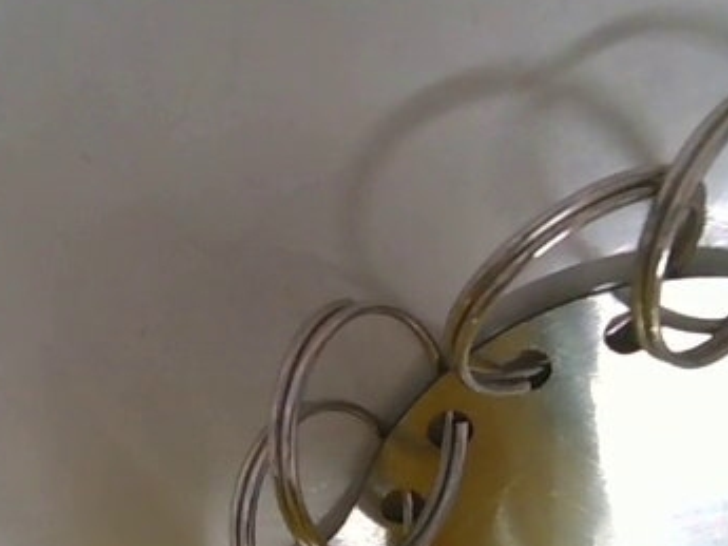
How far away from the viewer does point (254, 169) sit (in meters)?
0.067

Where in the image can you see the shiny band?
(699,534)

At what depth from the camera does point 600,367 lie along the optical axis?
0.075 metres

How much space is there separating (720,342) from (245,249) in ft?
0.134

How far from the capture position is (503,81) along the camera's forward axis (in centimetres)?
6.6

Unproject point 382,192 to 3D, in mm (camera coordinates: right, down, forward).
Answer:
(1, -6, 69)

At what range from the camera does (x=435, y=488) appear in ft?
0.251

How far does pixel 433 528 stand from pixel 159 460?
0.027 metres

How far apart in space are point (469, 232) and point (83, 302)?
34mm

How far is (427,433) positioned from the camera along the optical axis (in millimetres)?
76

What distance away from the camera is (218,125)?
6.6 centimetres

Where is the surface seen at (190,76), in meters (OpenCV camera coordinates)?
(-0.013, -0.015, 0.064)

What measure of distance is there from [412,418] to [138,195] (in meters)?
0.031

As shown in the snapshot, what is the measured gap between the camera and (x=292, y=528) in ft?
0.249

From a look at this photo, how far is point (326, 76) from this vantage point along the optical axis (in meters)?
0.065
